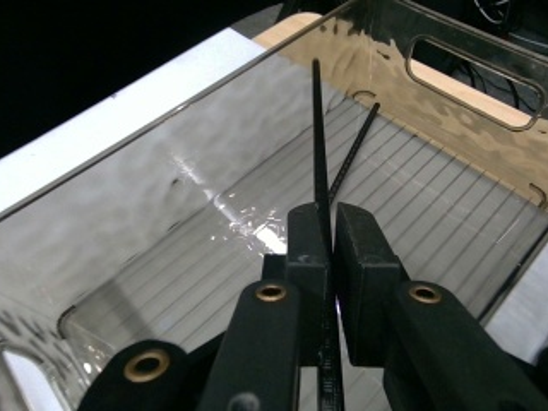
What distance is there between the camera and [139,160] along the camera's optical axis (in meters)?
0.181

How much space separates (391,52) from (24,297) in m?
0.250

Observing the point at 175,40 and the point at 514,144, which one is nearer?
the point at 514,144

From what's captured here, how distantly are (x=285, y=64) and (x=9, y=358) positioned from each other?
18.6 centimetres

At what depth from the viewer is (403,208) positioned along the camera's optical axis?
0.221m

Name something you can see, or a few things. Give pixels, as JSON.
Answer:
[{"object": "slender black stick", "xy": [319, 136]}]

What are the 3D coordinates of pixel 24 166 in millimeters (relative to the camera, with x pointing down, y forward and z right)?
(-27, 269, -176)

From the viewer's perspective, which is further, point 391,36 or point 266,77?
point 391,36

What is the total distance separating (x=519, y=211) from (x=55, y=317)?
26.4 centimetres

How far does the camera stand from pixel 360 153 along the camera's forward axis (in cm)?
24.7

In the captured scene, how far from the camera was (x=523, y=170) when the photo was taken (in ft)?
0.709

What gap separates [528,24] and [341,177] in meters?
1.493

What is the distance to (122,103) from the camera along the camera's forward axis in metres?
0.298

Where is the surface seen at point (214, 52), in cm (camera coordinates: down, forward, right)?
(-13.3, 32.4, -5.1)

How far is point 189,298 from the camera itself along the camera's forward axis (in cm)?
20.2

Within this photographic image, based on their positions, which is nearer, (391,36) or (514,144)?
(514,144)

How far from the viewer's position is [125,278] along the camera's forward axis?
0.212m

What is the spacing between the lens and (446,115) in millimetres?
239
